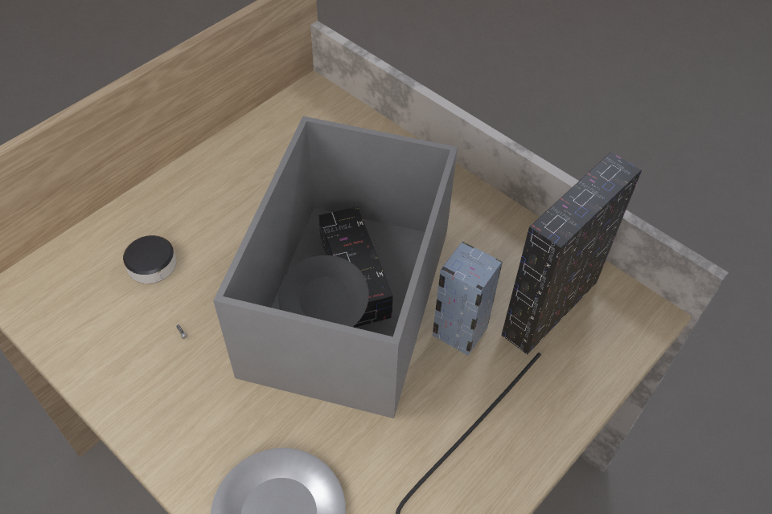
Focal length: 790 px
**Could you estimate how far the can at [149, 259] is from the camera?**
The camera is 1.3 meters from the can at [149, 259].

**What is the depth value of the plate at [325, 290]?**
About 1.3 meters.

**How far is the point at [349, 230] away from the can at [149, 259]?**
About 0.3 meters.

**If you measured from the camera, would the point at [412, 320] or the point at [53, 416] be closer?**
the point at [412, 320]

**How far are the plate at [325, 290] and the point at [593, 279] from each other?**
Close to 0.5 meters.

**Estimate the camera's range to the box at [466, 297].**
It's roughly 1.2 meters from the lens.

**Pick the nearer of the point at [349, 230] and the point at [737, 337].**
The nearer one is the point at [349, 230].

